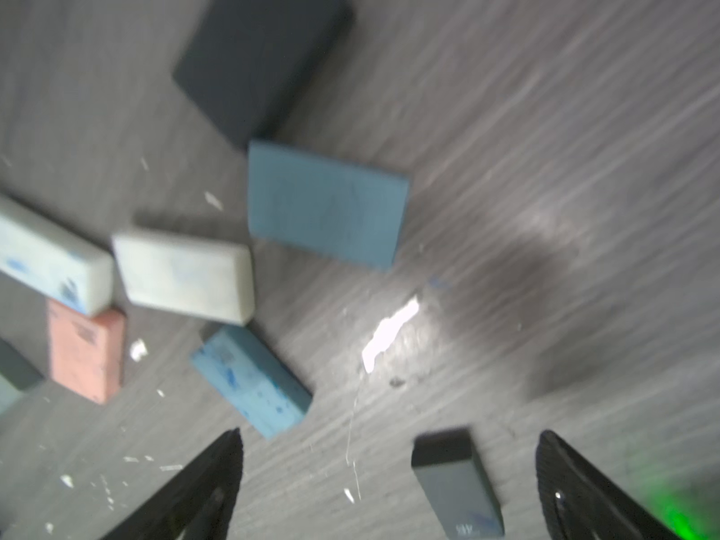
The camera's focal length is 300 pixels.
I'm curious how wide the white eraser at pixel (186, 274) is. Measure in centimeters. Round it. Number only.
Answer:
3
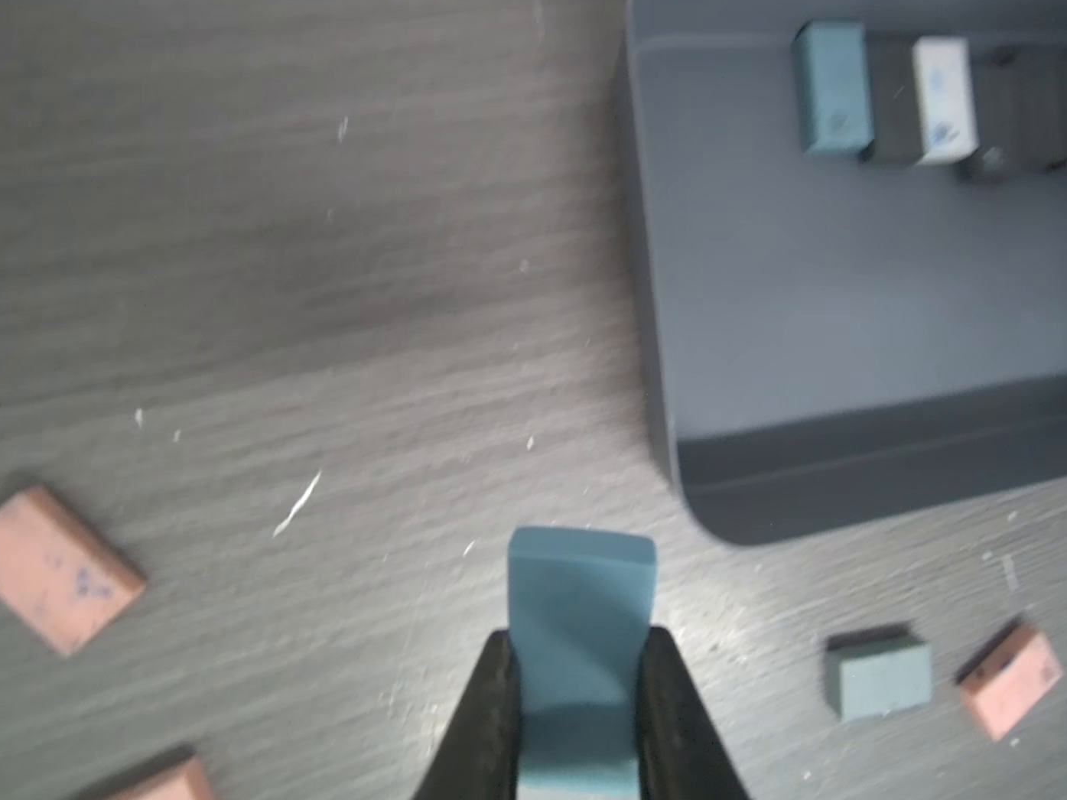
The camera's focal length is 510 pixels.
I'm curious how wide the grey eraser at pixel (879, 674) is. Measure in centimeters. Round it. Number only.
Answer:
3
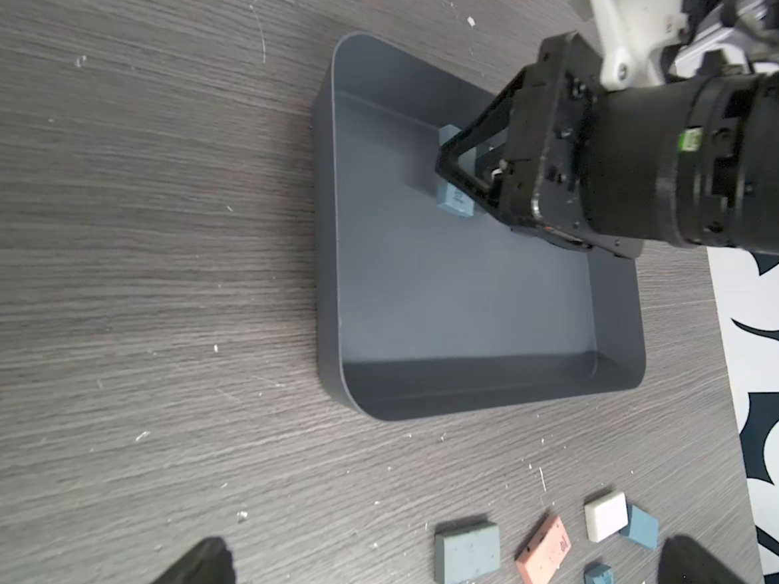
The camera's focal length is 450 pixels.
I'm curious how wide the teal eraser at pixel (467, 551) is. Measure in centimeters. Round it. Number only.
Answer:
3
